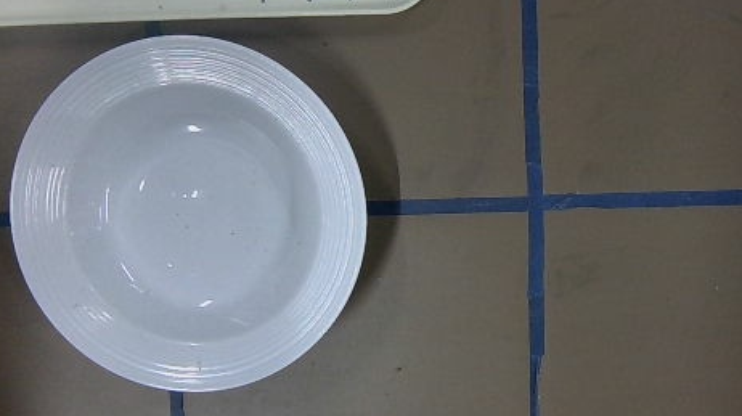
Prompt: Any idea how wide the white round plate at pixel (185, 233) is (cm)?
Response: 22.2 cm.

